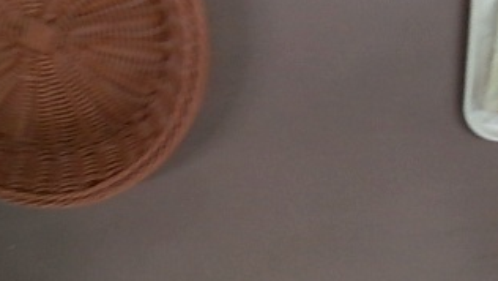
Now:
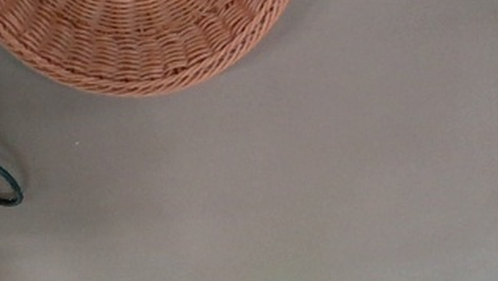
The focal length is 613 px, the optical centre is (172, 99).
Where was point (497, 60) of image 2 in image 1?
[416, 166]
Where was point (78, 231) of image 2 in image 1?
out of view
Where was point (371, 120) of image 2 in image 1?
[296, 225]
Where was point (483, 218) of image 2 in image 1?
out of view
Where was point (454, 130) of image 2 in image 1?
[381, 234]
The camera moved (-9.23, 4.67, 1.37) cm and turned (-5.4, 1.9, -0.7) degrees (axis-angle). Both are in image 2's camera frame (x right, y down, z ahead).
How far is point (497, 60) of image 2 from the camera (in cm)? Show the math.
Match in image 1: (416, 166)
Lens distortion: small
Without the rotation = (416, 166) rotated by (5.4, -1.9, 0.7) degrees = (391, 110)
Disparity in x = 391 − 497 = -106 px
Pixels from centre = 391 − 172 = 219 px
Depth = (focal length × move right − pixels from centre × move ahead) ÷ disparity = (613 × (-9.23) − 219 × 1.37) ÷ (-106) = (-5657.99 − 300.03) ÷ (-106) = -5958.02 ÷ (-106) = 56.2 cm
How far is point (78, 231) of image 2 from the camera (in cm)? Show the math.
Match in image 1: out of view, so can't triangulate
Depth ≈ 66.9 cm
